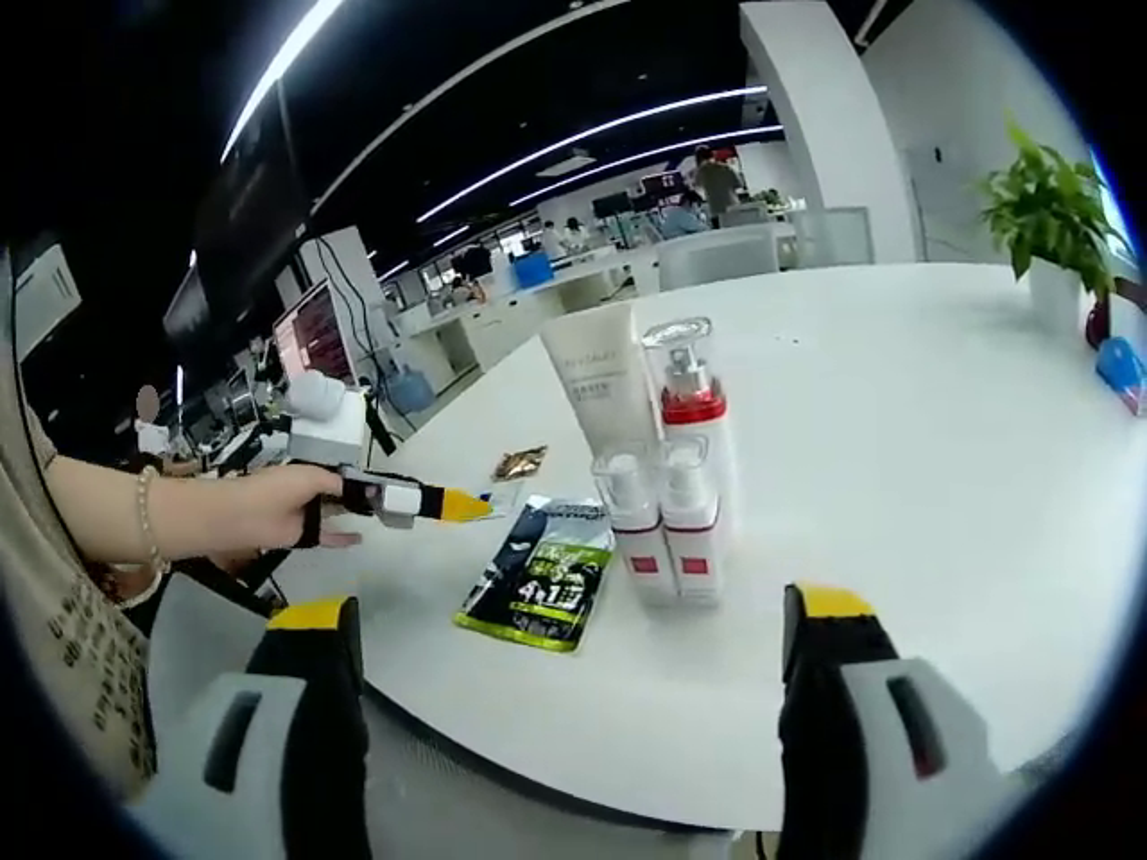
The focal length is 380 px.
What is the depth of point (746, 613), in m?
0.20
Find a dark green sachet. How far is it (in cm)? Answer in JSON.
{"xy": [536, 584], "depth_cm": 27.9}
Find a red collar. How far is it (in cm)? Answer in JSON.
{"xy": [685, 409], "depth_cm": 19.6}
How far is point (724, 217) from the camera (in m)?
2.88
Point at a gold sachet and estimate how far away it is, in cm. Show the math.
Pixel: (518, 464)
Edge pixels: (493, 471), (544, 458)
Apparent span = sqrt((544 - 493)^2 + (471 - 458)^2) = 53 px
Physical span ≈ 6.9 cm
Depth = focal length * physical span / apparent span = 380 * 6.9 / 53 = 49.5 cm
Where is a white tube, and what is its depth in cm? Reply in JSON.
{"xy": [599, 373], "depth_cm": 21.2}
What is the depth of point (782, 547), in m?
0.23
